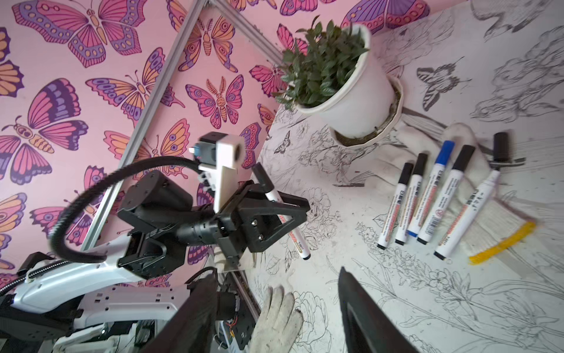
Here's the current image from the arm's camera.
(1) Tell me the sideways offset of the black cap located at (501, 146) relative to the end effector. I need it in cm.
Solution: 28.2 cm right.
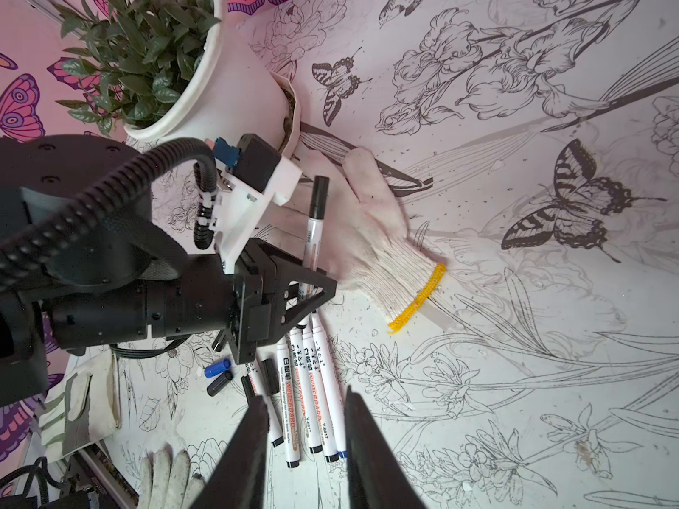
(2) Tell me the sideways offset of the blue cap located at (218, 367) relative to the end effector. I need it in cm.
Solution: 10.8 cm left.
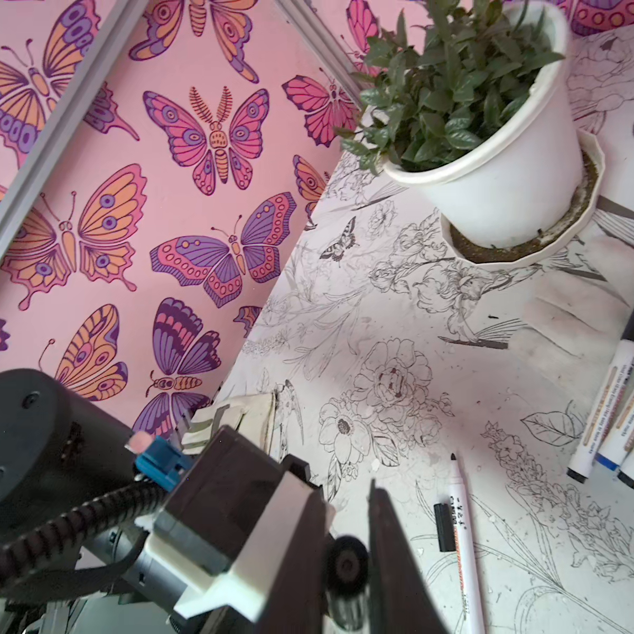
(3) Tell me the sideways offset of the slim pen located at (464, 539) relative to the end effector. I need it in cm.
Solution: 9.7 cm right.
